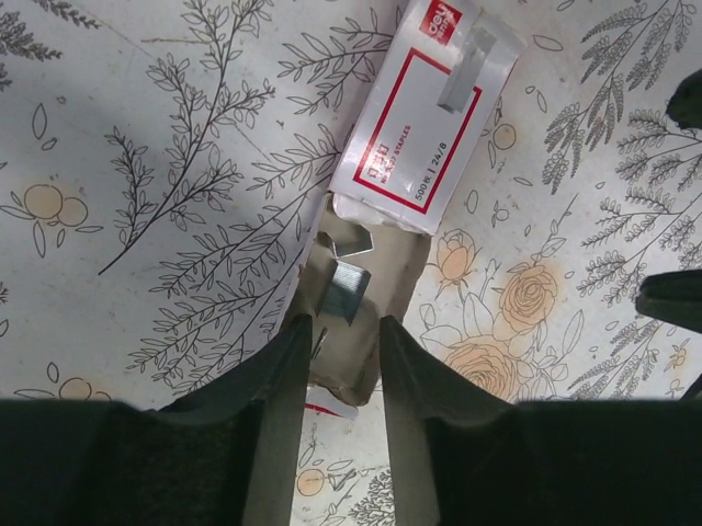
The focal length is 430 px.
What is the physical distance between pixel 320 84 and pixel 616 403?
124 millimetres

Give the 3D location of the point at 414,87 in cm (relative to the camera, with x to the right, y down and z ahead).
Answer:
(1.8, -5.4, 12.7)

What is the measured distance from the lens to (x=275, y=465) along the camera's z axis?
3.52 inches

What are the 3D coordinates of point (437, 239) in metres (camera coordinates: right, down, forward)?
(0.030, -0.011, 0.156)

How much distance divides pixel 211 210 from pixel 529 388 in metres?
0.149

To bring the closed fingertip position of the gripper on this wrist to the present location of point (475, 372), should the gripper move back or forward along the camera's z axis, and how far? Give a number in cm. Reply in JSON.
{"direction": "forward", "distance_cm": 2.6}

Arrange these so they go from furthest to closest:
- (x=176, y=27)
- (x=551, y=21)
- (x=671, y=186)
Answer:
(x=671, y=186) → (x=551, y=21) → (x=176, y=27)

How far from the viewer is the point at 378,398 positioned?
16.7cm

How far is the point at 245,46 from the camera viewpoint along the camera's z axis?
12.5 centimetres

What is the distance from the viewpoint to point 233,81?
12.6 centimetres

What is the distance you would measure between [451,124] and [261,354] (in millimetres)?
90

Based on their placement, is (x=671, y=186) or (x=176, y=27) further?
(x=671, y=186)

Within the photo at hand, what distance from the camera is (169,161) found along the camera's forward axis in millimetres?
127

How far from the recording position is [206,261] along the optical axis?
0.137 m

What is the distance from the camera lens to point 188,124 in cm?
12.6

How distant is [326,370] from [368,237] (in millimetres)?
52

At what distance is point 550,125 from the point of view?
0.513ft

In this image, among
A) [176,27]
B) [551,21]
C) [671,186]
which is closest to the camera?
[176,27]

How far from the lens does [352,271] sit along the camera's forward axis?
148mm

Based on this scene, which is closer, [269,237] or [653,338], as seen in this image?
[269,237]

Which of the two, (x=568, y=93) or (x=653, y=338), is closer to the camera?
(x=568, y=93)

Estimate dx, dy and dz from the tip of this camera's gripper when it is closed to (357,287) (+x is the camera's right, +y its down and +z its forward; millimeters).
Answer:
(5, -12, 1)

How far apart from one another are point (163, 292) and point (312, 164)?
0.063 meters

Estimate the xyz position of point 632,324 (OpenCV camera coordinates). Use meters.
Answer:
(0.126, 0.026, 0.191)

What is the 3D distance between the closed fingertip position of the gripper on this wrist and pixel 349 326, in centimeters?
0.5

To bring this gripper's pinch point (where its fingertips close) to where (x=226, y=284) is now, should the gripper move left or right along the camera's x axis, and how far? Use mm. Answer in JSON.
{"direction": "left", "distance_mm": 38}

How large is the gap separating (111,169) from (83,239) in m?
0.023
